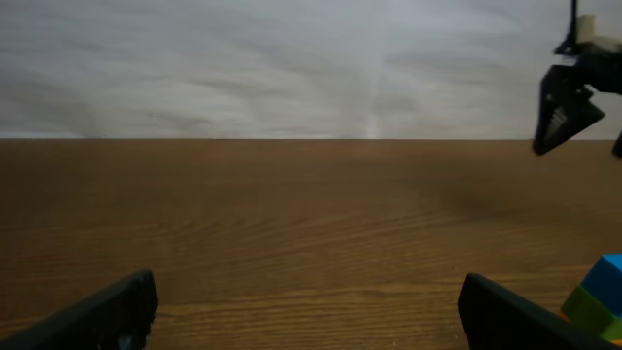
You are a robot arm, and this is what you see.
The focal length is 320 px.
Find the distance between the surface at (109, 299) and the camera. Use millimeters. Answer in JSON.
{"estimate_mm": 78}
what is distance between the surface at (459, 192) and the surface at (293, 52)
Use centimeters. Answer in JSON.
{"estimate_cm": 37.5}
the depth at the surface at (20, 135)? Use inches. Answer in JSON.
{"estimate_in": 22.2}
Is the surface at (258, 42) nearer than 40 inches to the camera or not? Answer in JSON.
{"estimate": true}
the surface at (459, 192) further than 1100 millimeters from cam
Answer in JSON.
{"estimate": false}
